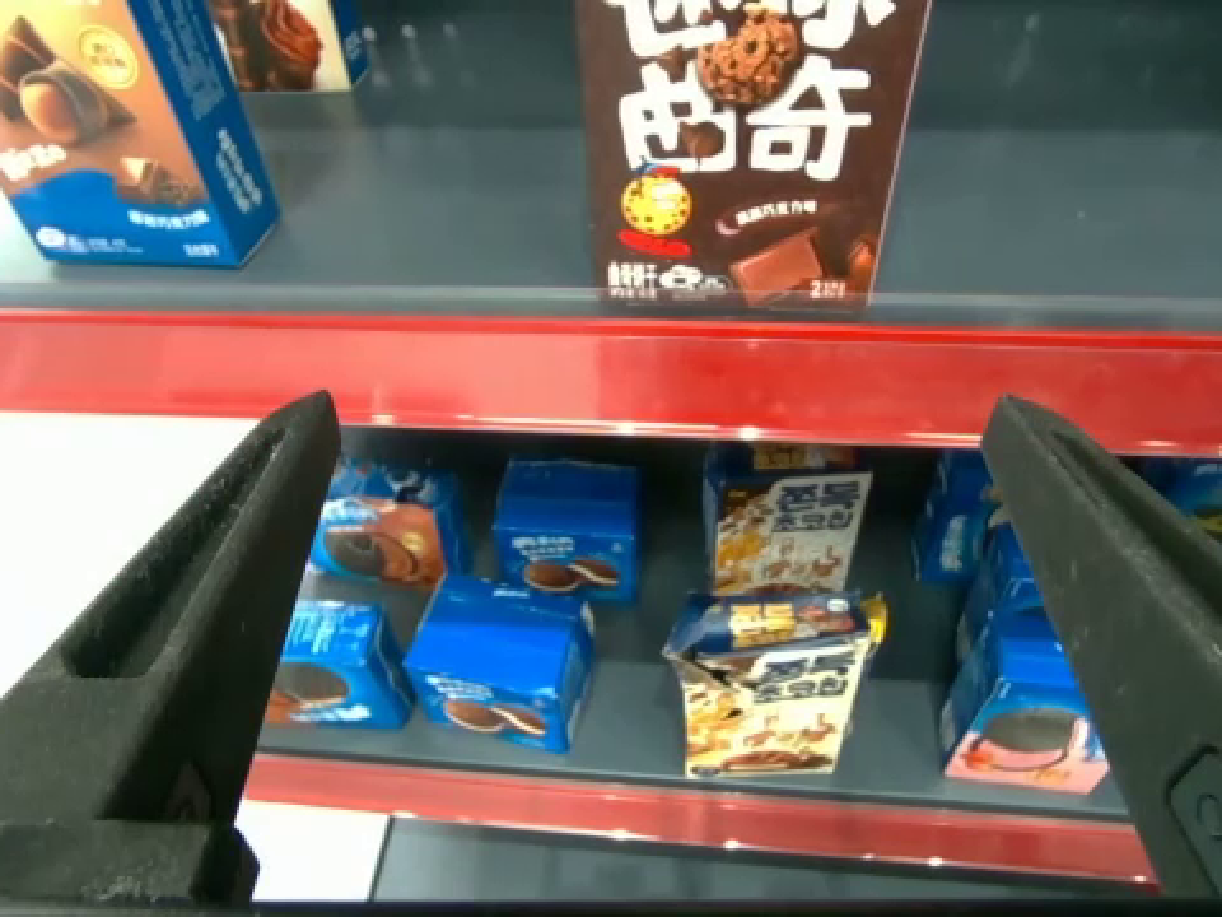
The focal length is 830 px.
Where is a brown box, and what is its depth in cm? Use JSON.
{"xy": [744, 92], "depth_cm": 22.6}
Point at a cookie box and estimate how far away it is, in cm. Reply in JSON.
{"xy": [502, 653], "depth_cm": 54.2}
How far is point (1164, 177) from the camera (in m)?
0.317
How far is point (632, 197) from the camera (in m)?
0.252
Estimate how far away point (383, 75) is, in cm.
42.1
